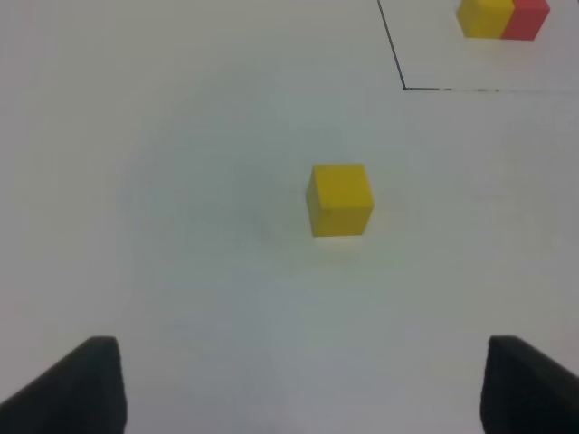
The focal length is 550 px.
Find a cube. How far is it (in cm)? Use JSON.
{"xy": [339, 200], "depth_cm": 37.0}
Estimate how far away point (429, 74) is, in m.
0.523
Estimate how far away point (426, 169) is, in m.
0.450
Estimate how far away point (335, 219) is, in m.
0.378
